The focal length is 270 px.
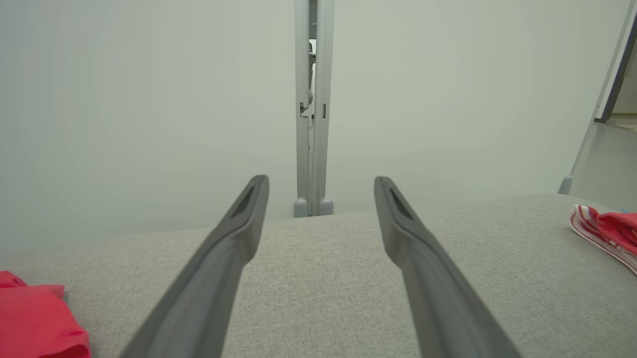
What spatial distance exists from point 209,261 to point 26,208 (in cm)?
84.5

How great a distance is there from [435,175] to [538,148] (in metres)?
0.391

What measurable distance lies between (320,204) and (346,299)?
19.32 inches

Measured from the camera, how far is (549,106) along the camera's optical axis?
819 mm

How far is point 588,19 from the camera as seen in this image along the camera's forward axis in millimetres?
725

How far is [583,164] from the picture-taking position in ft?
3.216

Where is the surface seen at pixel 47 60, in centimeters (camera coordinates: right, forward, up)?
(-54.4, 48.5, 23.9)

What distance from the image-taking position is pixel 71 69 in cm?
50.2

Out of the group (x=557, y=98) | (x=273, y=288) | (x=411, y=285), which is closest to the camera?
(x=411, y=285)

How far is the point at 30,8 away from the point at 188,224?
21.73 inches

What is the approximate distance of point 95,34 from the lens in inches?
19.27

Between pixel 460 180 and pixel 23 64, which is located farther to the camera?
pixel 460 180

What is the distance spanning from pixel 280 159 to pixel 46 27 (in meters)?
0.543

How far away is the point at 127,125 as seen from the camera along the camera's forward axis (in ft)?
1.873

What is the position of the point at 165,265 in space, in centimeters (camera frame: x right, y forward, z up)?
(-18.2, 31.2, -10.4)

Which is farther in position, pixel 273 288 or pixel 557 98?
pixel 557 98

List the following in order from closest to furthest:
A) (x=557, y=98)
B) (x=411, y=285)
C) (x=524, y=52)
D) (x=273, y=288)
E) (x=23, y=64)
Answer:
(x=411, y=285)
(x=273, y=288)
(x=23, y=64)
(x=524, y=52)
(x=557, y=98)

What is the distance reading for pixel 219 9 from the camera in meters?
0.524

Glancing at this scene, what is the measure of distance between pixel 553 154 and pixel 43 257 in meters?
1.330

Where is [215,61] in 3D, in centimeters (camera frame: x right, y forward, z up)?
(-22.5, 56.2, 25.8)

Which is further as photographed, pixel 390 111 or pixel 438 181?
pixel 438 181

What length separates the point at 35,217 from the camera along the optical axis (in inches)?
23.59

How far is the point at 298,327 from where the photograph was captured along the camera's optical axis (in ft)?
0.790
